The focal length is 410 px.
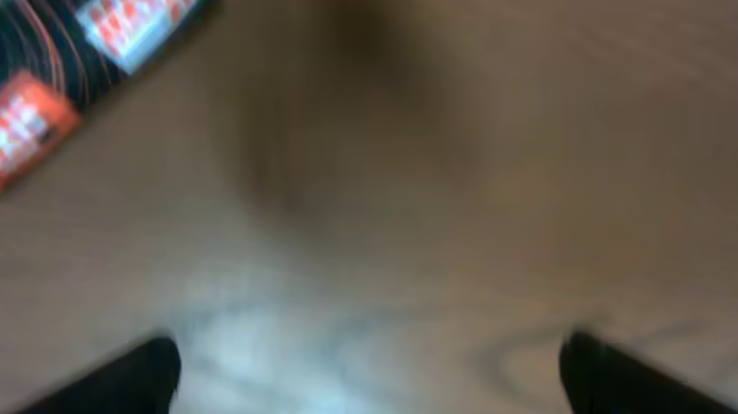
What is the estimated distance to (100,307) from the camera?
0.23 metres

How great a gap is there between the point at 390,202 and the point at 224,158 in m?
0.11

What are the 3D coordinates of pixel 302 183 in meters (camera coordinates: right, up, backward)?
(-0.041, 0.014, -0.253)

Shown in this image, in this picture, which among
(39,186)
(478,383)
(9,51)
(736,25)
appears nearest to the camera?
(9,51)

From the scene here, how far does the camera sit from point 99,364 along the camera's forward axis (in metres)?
0.23

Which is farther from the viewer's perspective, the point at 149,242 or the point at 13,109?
the point at 149,242

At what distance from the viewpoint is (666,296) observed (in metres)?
0.30

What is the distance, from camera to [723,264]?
315 mm

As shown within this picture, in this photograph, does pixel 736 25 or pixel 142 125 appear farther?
pixel 736 25

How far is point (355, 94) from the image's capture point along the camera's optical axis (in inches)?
10.26

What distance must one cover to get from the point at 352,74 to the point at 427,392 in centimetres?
21.4

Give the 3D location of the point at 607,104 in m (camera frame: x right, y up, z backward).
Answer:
(0.176, 0.076, -0.296)

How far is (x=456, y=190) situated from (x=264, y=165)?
0.413 ft

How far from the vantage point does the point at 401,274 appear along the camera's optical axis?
264mm

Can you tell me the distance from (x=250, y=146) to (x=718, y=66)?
14.27 inches

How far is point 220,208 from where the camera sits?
244 millimetres

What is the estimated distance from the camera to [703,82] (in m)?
0.31
